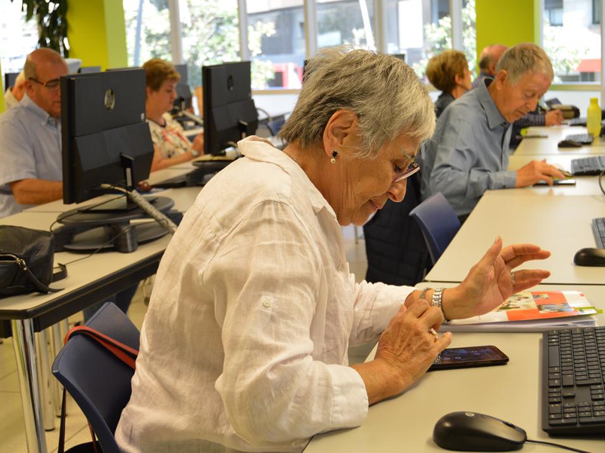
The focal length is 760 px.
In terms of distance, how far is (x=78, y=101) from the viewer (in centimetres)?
241

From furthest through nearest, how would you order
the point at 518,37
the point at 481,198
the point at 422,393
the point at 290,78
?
the point at 290,78
the point at 518,37
the point at 481,198
the point at 422,393

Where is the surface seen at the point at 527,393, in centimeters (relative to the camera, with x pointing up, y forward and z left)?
(-28, 126, -37)

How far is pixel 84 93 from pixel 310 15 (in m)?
7.98

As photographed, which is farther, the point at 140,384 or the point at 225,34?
the point at 225,34

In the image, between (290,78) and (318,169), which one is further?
(290,78)

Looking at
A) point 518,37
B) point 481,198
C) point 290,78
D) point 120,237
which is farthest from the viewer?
point 290,78

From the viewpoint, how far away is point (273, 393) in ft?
3.48

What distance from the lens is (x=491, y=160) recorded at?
3384mm

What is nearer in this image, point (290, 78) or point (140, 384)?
point (140, 384)

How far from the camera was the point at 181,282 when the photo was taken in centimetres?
118

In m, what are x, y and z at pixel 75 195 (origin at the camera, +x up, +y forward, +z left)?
(0.10, 2.46, 0.74)

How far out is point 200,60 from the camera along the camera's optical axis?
10.7 metres

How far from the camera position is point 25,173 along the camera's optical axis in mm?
3339

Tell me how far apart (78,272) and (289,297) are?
54.7 inches

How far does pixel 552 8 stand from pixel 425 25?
1561 mm

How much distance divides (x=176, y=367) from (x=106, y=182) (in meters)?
1.45

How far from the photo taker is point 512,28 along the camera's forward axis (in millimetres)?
8536

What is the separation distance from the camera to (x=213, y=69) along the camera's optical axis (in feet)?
11.9

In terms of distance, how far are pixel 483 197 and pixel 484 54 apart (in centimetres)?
370

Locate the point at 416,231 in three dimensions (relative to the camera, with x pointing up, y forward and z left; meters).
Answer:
(-0.02, 3.23, -0.48)

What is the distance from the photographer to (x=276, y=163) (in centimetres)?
125

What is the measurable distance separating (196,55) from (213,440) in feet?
32.7
